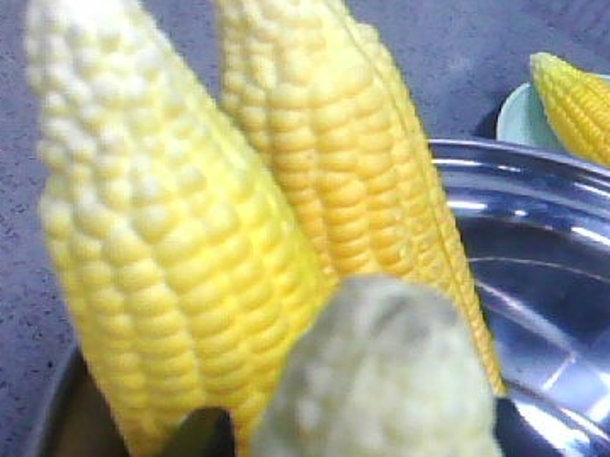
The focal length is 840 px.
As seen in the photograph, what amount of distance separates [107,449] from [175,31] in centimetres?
39.2

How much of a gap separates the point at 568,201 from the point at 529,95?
0.866ft

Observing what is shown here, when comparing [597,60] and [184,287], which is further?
[597,60]

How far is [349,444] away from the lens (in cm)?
7.5

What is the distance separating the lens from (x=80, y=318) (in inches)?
5.18

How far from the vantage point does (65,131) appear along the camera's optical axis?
0.395ft

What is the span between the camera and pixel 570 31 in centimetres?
64.1

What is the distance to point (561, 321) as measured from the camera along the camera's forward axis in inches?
10.42

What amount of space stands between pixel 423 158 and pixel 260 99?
4.0cm

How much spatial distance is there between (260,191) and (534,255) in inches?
5.71

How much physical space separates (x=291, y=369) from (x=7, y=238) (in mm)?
307

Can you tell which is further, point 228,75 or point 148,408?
point 228,75

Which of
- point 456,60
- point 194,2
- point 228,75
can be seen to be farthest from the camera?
point 456,60

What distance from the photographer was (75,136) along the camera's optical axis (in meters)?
0.120

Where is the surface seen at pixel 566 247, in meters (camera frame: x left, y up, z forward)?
(-0.080, -0.006, 0.255)

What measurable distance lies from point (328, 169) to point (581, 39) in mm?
525

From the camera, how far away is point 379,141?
6.81 inches

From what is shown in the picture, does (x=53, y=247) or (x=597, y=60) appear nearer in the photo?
(x=53, y=247)

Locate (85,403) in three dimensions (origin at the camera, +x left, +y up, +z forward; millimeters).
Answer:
(39, -31, 152)

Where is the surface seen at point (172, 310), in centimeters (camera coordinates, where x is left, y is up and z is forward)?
(2.0, -1.2, 12.8)

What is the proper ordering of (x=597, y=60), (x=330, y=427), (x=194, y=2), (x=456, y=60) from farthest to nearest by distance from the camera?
(x=597, y=60) → (x=456, y=60) → (x=194, y=2) → (x=330, y=427)

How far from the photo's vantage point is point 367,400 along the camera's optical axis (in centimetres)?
7.5

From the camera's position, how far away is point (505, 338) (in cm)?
27.0
